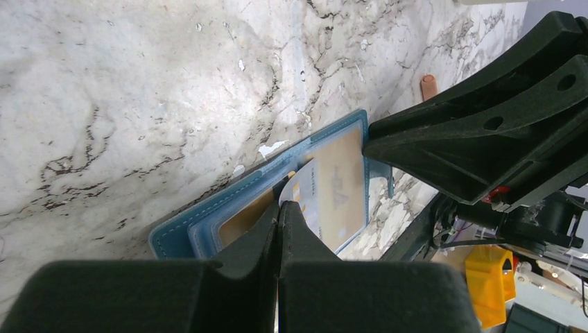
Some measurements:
The image puts the spot at pixel (507, 218) at a depth of 40.8 centimetres.
The spot at pixel (355, 86) has a depth from the camera of 19.8 centimetres.
The spot at pixel (496, 40) lies at a distance from the spot at pixel (355, 86) of about 36.2 centimetres.
